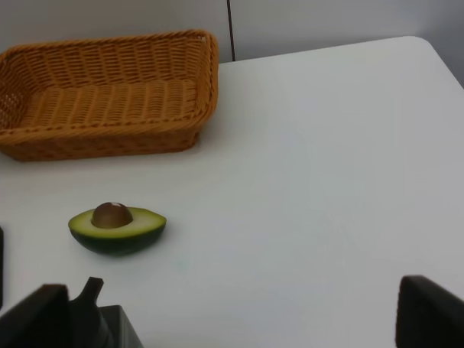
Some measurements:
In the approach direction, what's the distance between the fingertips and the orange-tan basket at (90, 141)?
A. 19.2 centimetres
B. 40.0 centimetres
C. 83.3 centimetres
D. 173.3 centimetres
B
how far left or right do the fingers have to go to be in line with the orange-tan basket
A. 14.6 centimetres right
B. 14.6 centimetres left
B
